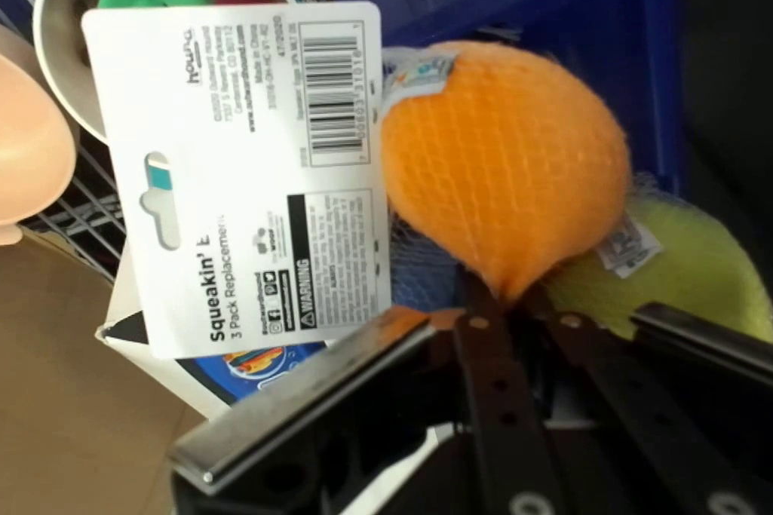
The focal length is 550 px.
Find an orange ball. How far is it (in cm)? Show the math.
Pixel: (507, 157)
Opposite edges: (428, 95), (600, 241)
Size in pixels = √((600 - 428)² + (241 - 95)²) = 226 px
Actual size ≈ 6.0 cm
Depth = focal length × actual size / size in pixels = 550 × 6.0 / 226 = 14.6 cm
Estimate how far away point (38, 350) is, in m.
0.373
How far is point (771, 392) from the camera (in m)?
0.102
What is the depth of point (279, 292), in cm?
17.1
